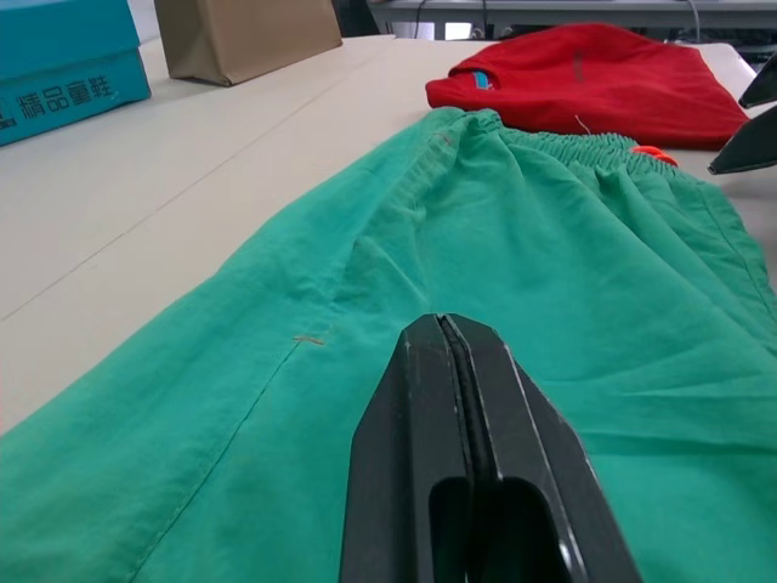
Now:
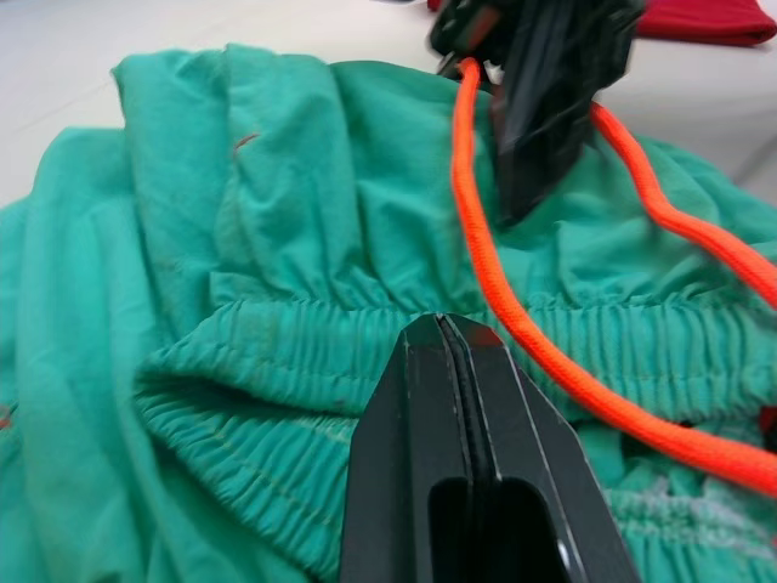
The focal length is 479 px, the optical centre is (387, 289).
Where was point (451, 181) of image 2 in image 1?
hidden
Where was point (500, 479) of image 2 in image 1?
on the gripper
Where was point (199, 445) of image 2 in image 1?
out of view
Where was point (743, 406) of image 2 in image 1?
out of view
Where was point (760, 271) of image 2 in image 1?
out of view
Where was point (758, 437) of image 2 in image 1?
out of view
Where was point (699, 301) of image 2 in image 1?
out of view
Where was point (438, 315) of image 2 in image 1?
on the gripper
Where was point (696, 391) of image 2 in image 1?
out of view
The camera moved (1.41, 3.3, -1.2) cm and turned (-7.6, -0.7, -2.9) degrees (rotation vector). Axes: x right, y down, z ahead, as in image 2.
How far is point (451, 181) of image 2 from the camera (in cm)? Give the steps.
Match in image 1: hidden, so can't triangulate
Depth: about 11.8 cm
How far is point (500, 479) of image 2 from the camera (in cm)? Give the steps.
Match in image 1: it moves with the camera, so can't triangulate
Depth: about 5.7 cm
